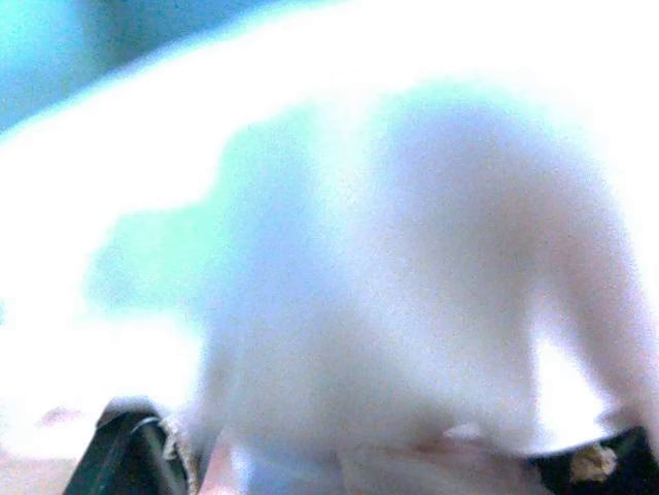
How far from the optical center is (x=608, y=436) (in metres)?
0.060

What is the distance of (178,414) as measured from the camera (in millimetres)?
71

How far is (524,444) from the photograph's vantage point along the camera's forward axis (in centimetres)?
6.1

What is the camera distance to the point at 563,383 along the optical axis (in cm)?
6.2

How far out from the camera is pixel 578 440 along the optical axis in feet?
0.198

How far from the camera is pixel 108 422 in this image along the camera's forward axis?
68 mm
